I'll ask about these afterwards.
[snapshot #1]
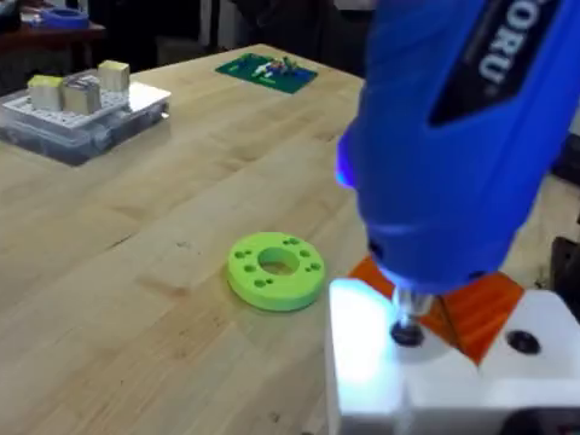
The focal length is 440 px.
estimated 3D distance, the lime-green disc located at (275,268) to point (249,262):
3.4 cm
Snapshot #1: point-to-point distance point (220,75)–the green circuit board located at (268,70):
10.8 cm
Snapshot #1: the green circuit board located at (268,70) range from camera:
90.1 cm
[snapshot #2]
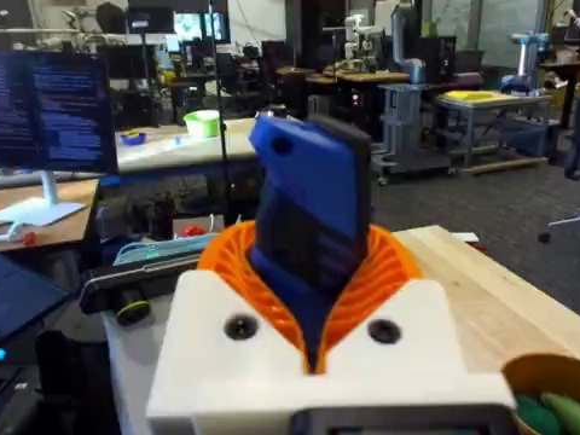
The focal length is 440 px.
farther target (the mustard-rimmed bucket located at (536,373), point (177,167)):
point (177,167)
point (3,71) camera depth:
130.1 cm
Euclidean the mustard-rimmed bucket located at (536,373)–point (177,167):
180.2 cm
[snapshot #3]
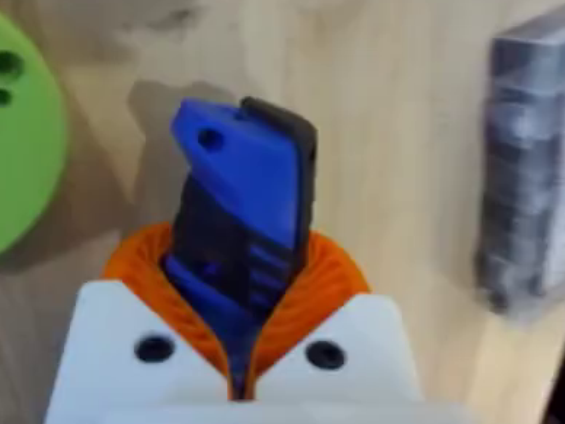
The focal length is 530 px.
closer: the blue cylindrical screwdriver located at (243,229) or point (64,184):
the blue cylindrical screwdriver located at (243,229)
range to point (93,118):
17.8 cm
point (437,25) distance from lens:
25.7 cm
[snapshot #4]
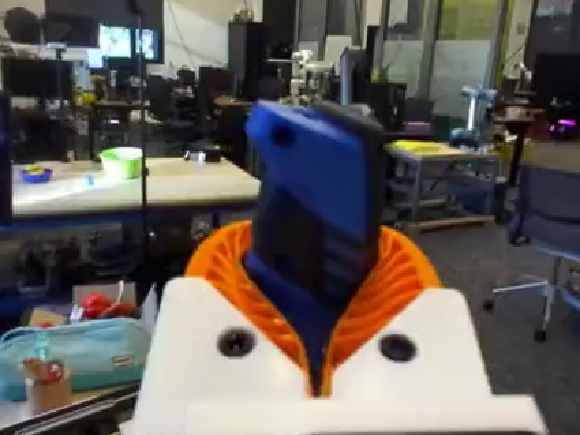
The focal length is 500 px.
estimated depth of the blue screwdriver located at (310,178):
14.9 cm
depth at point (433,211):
419.6 cm
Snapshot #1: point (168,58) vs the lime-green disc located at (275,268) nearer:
the lime-green disc located at (275,268)
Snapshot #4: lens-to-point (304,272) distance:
15.4 cm
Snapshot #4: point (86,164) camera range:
267.5 cm
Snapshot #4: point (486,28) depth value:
511.3 cm
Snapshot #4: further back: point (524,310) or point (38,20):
point (38,20)
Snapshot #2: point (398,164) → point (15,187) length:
283.1 cm
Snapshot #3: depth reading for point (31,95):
14.3 cm
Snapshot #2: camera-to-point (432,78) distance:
440.8 cm
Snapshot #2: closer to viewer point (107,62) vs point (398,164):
point (107,62)
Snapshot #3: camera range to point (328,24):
22.0 cm
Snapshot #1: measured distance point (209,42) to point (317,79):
187.5 cm
